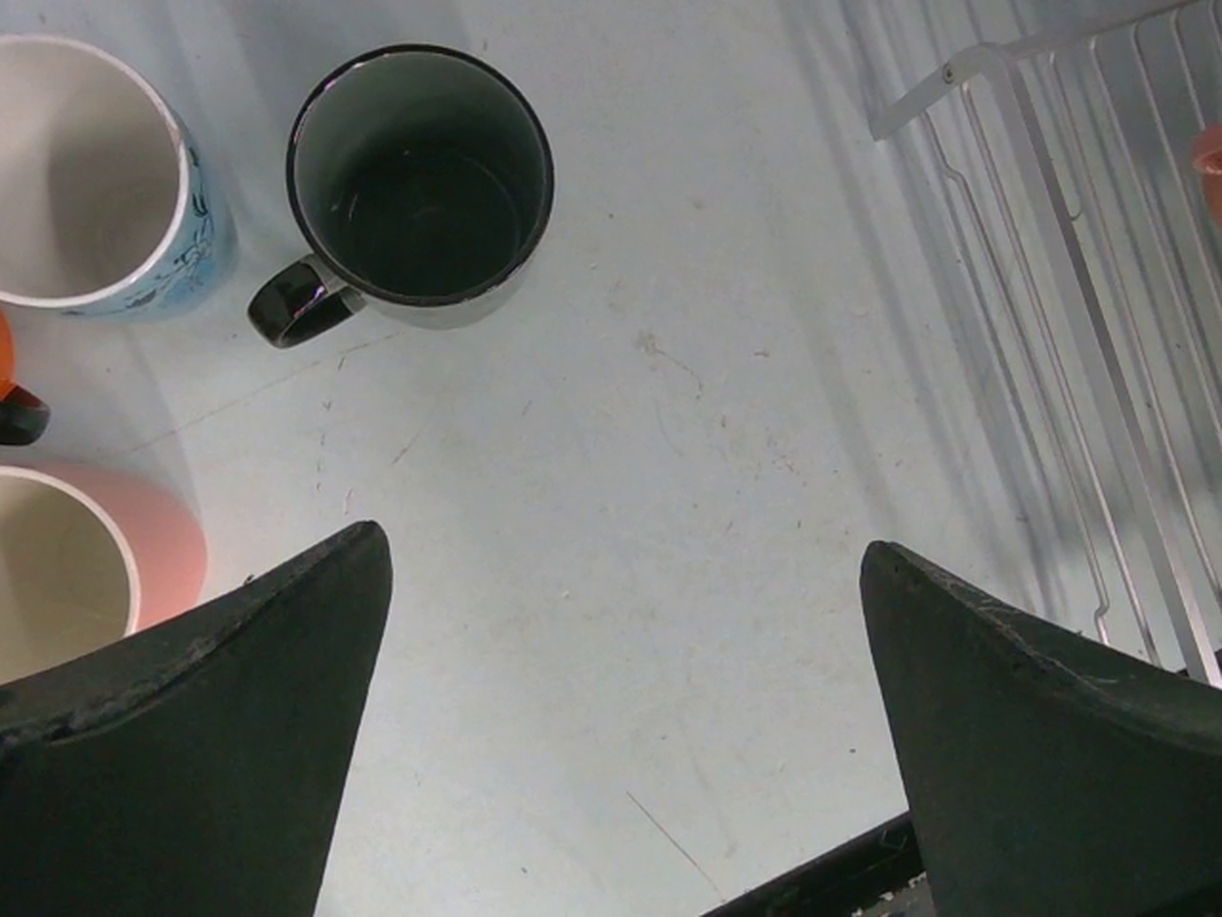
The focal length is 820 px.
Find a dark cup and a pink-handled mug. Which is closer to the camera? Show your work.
Dark cup: pixel (421, 157), depth ≈ 35.5 cm
Pink-handled mug: pixel (16, 564), depth ≈ 31.4 cm
Depths: 31.4 < 35.5
Closer to the camera: pink-handled mug
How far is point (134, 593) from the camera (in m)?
0.252
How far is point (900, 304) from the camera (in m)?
0.408
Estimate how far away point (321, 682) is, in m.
0.119
